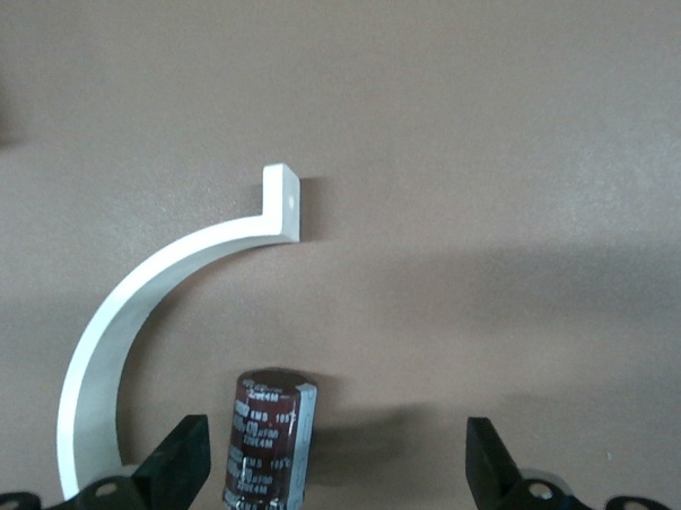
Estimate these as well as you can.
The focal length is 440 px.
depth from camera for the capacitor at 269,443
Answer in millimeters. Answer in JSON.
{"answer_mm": 149}
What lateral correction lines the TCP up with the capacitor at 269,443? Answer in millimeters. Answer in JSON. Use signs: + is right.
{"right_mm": -22}
